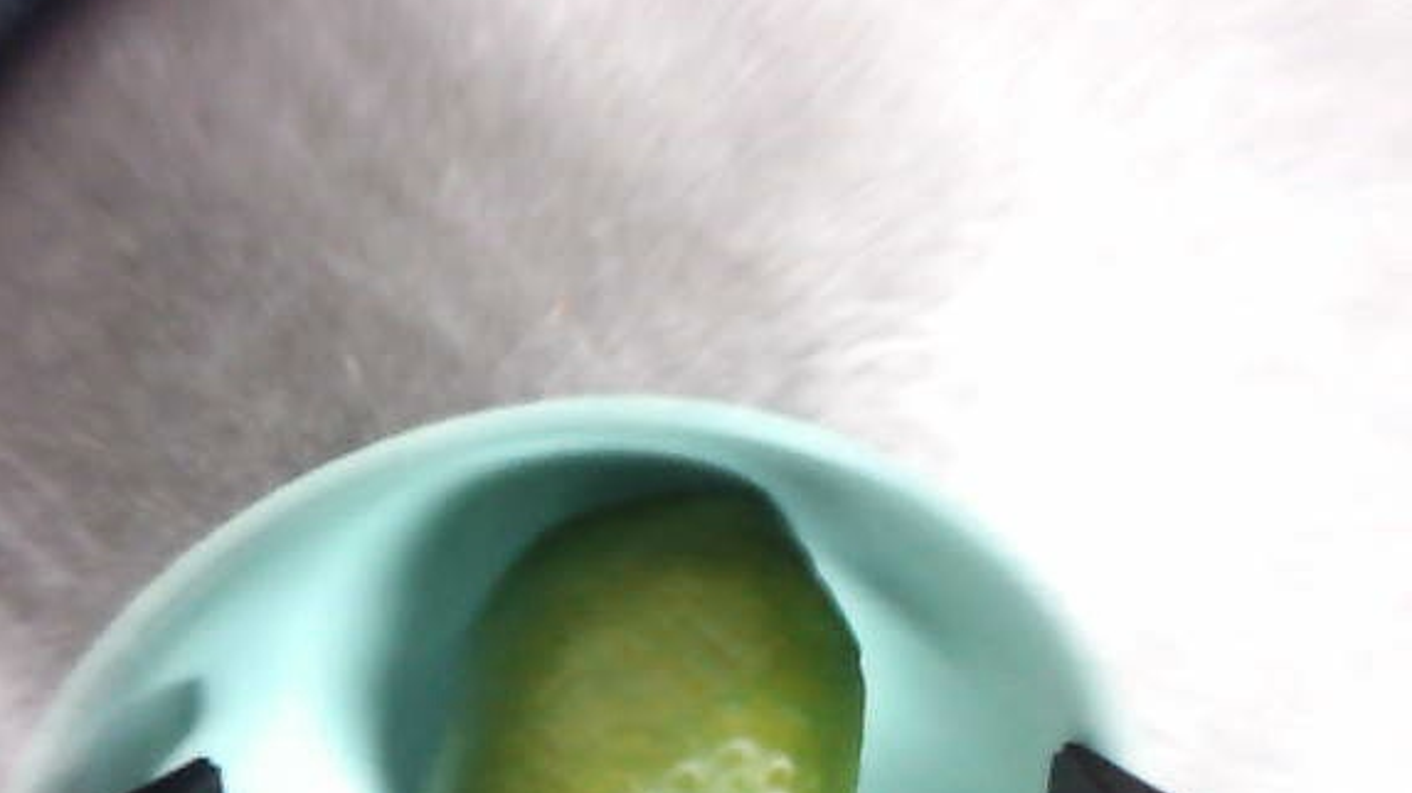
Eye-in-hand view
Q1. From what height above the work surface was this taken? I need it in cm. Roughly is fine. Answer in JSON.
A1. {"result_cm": 15}

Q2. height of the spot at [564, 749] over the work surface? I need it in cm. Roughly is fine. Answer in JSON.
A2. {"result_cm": 4}

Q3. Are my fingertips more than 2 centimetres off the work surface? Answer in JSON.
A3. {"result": true}

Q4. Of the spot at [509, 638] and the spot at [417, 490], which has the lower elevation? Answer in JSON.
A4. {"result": "spot at [417, 490]"}

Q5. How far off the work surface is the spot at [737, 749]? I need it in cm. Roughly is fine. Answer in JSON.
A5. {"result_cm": 5}

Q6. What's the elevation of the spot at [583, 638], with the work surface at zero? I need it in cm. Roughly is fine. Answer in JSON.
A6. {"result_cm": 4}

